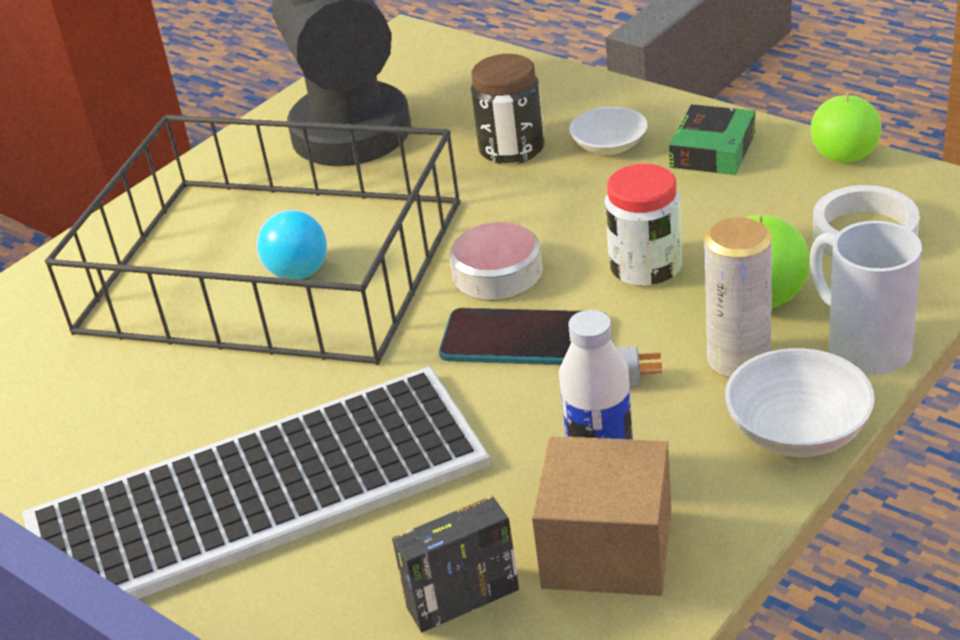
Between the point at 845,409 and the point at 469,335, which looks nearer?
the point at 845,409

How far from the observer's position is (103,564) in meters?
1.145

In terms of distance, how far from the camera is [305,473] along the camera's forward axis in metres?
1.200

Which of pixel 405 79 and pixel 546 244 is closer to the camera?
pixel 546 244

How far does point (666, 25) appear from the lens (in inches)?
116.28

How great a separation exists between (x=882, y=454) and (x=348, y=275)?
1172 millimetres

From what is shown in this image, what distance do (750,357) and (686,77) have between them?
191.8cm

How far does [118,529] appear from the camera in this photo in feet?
3.856

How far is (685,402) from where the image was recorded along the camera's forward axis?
1.242 m

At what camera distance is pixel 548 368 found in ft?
4.250

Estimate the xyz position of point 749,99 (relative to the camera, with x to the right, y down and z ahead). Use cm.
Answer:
(57.3, -46.9, 317.8)

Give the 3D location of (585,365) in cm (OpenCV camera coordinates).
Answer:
(7.7, 3.3, 109.4)

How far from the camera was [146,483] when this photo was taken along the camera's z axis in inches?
47.70

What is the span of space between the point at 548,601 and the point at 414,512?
5.66 inches

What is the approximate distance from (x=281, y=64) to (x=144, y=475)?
2.441 meters

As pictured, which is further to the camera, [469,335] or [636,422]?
[469,335]

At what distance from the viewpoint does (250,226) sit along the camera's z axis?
152.4 centimetres
